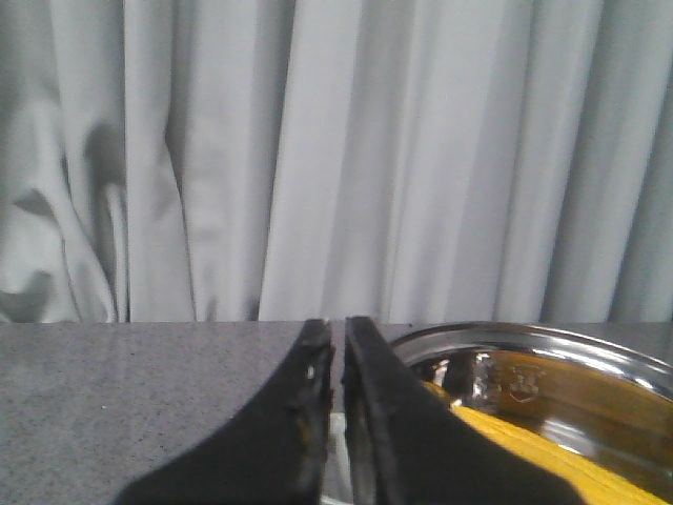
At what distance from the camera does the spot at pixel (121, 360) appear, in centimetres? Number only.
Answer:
57
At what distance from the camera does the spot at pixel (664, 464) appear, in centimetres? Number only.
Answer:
34
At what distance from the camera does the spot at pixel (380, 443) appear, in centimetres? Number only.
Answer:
6
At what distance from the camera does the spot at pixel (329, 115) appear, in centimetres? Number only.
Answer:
60
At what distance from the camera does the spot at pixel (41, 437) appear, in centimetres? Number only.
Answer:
44
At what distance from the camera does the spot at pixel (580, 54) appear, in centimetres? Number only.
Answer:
64
